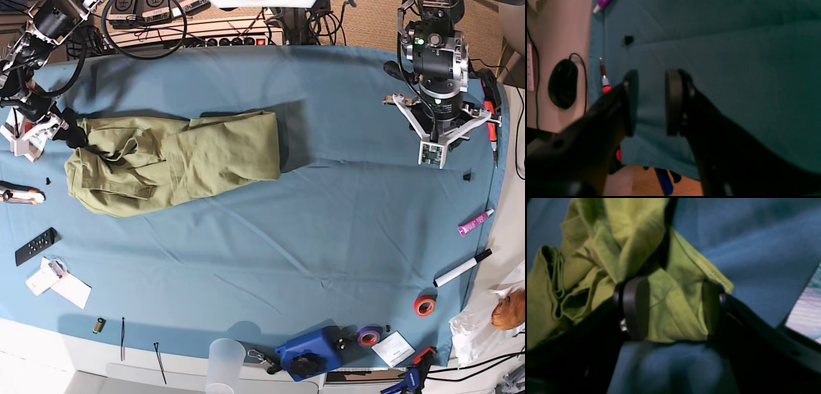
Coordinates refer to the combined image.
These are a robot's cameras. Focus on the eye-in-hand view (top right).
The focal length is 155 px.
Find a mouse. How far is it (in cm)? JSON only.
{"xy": [562, 83], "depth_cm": 31.4}
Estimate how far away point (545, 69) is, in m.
0.389
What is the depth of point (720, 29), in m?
0.196
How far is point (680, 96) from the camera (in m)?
0.089
